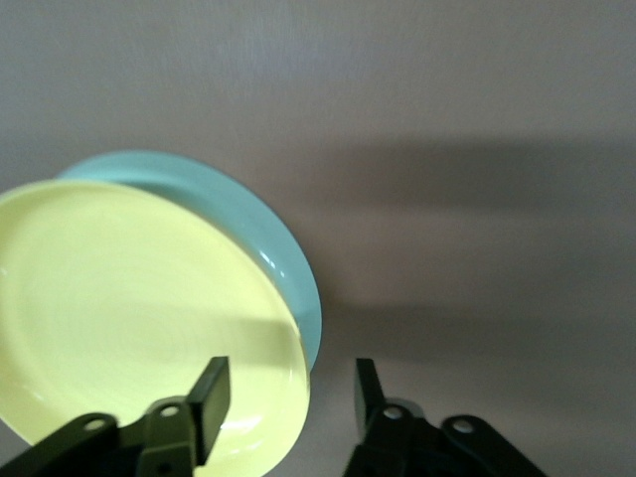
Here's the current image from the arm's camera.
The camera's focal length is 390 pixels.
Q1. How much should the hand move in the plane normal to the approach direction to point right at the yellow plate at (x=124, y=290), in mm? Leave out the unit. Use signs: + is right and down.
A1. -91, -29

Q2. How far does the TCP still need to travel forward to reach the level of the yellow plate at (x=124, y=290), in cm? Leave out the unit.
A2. 3.9

